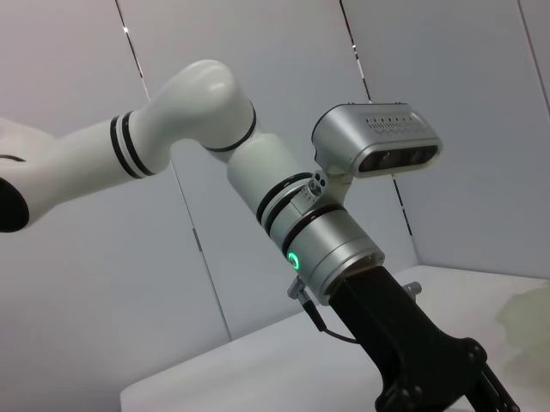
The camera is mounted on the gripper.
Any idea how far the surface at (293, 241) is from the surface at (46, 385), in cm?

about 63 cm

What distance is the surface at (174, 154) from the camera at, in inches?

about 36 in

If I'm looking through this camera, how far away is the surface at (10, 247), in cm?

about 83 cm

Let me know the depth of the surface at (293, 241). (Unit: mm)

about 423 mm

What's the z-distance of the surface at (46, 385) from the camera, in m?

about 0.84 m

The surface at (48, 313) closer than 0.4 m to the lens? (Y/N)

N

